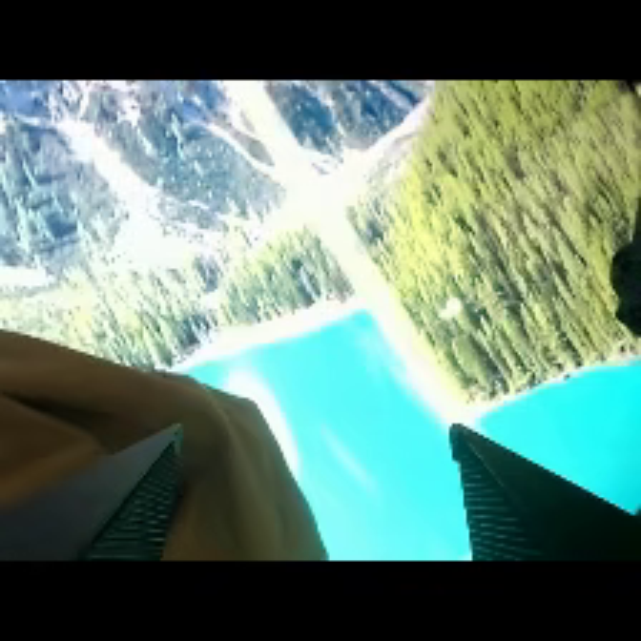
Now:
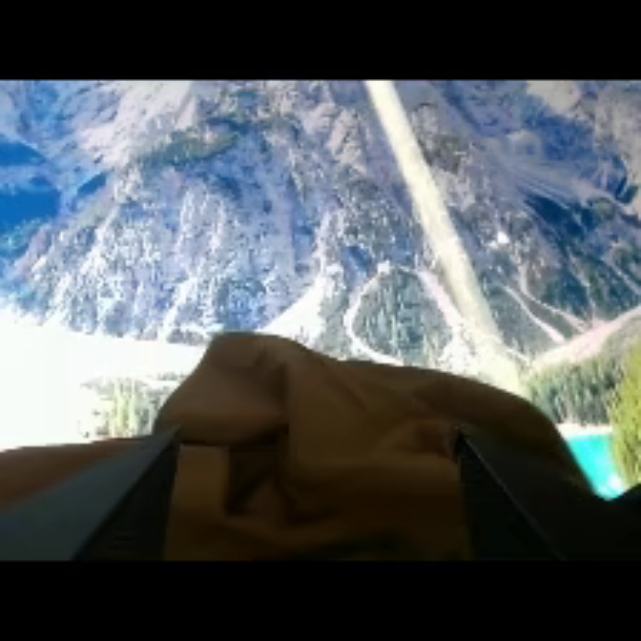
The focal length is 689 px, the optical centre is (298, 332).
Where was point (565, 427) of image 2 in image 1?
[316, 310]
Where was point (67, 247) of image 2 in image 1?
out of view
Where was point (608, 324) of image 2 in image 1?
[364, 154]
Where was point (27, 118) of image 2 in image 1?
out of view
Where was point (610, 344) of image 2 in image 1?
[370, 181]
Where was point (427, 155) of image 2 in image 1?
out of view
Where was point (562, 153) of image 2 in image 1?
out of view
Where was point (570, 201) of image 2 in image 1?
out of view
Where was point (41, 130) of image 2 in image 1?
out of view
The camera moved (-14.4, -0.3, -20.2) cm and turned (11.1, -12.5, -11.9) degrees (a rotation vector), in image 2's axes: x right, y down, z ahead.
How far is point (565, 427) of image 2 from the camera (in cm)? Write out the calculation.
In image 1: (316, 310)
Lens distortion: small
With the camera's turn undone = (316, 310) rotated by (-11.1, 12.5, 11.9) degrees = (461, 466)
Parallax in x = 461 - 565 = -104 px
Pixels from centre = 461 - 298 = 163 px
Depth = (focal length * move right - pixels from centre * move ahead) / parallax = (689 * (-14.4) - 163 * (-20.2)) / (-104) = (-9921.6 - (-3292.6)) / (-104) = -6629 / (-104) = 63.7 cm
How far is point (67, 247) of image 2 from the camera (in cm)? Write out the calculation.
In image 1: out of view, so can't triangulate
Depth by eye: about 53.4 cm
